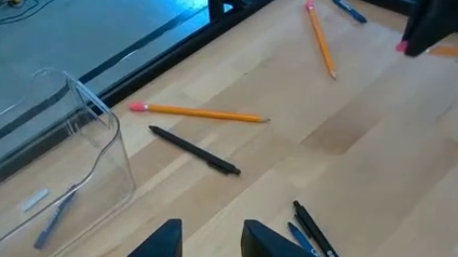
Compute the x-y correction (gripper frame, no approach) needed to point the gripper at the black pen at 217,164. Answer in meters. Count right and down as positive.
0.035, 0.071
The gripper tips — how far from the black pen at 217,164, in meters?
0.319
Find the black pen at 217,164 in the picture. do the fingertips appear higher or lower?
lower
